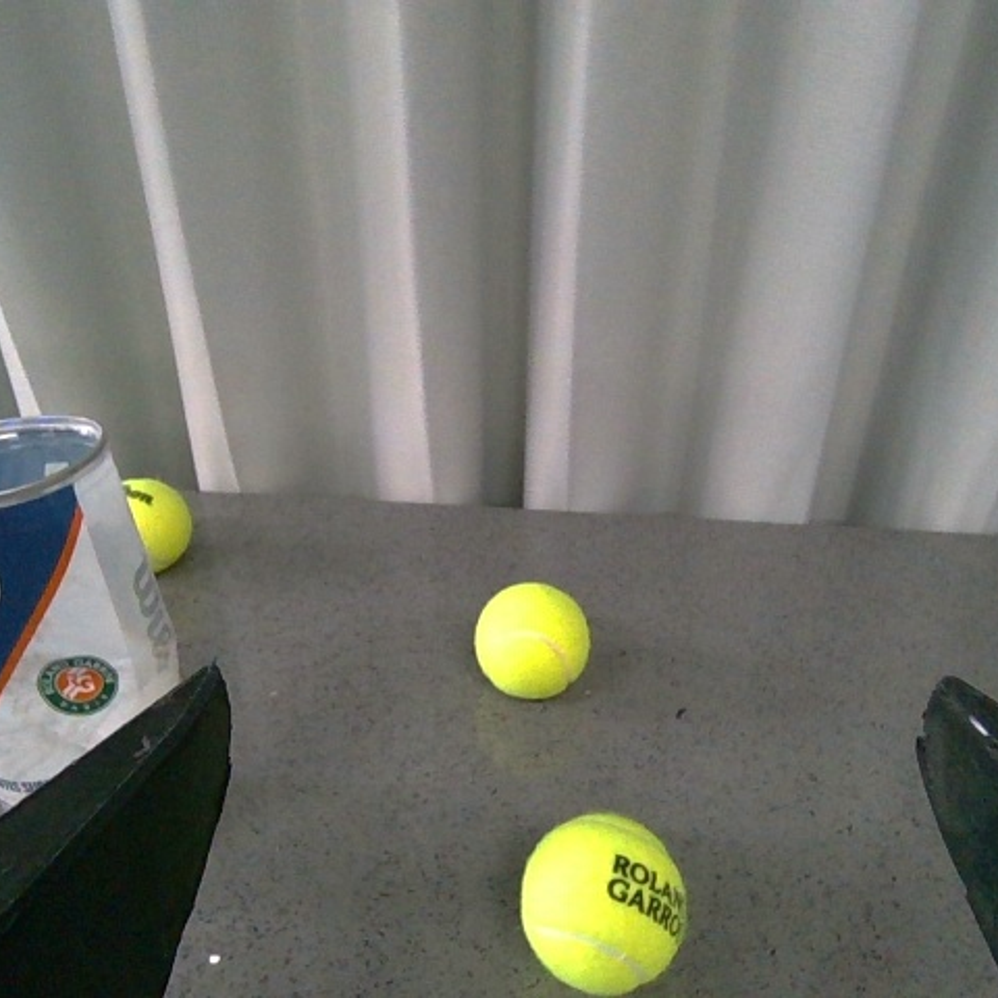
Lateral shift needed to align the end effector with the can at (x=38, y=591)? I need it in cm.
17.5 cm to the left.
How far is the can at (x=38, y=591) beyond where the jaws currently end, along the gripper axis? I need it in cm.
Roughly 16.9 cm.
